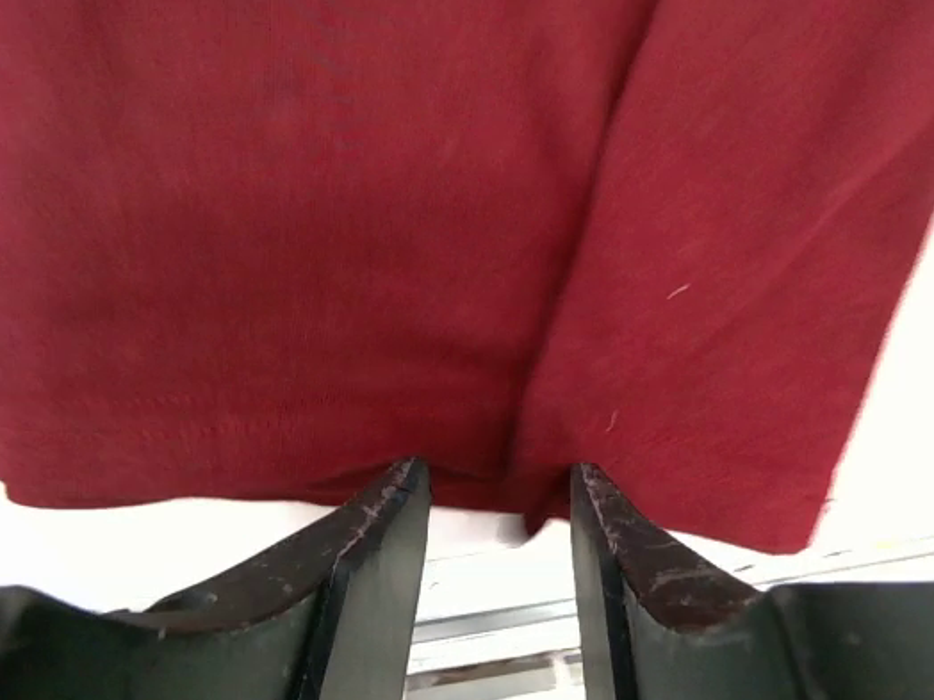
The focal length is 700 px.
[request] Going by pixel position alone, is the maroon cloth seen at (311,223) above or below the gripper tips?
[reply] above
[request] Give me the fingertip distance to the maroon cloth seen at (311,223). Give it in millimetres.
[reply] 65
